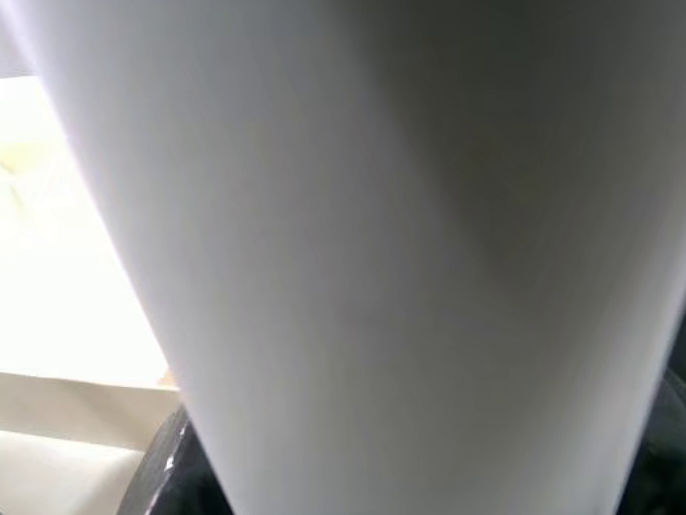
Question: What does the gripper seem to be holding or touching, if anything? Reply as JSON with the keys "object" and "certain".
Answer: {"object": "a large pale object between the dark fingers", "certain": false}

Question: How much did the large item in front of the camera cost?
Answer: Can't tell from the photo.

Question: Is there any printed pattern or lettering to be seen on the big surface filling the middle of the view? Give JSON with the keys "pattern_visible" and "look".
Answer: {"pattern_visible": false, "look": "plain, with soft shading"}

Question: Range to pixel (589, 250)?
Answer: 5.4 cm.

Question: How far away does pixel (255, 31) sit from the point where this was shot?
Answer: 4.5 cm.

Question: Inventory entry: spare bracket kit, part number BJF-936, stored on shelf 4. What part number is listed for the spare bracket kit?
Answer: The spare bracket kit's part number is BJF-936.

Question: Give me the range from the camera to the spot at pixel (370, 256).
Answer: 5.3 cm.

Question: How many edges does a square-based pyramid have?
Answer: A square-based pyramid has eight edges.

Question: How far does the camera sit from pixel (207, 134)?
Answer: 5.0 cm.

